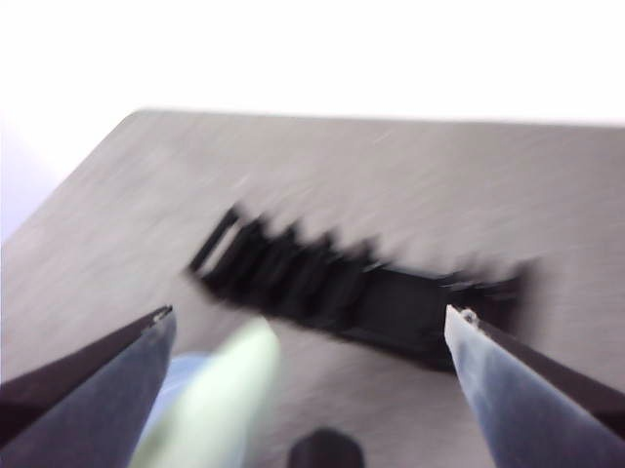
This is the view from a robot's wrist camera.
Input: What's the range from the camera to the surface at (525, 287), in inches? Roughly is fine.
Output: Maybe 17 inches.
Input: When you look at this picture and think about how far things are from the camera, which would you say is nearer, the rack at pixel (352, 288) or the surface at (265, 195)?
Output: The rack at pixel (352, 288) is closer to the camera.
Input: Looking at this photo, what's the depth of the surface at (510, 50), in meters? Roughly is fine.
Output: It's about 0.61 meters away.
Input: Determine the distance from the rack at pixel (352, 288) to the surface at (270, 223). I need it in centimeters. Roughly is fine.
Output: They're about 21 centimeters apart.
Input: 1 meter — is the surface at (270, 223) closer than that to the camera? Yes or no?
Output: Yes.
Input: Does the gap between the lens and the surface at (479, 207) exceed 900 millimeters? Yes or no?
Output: No.
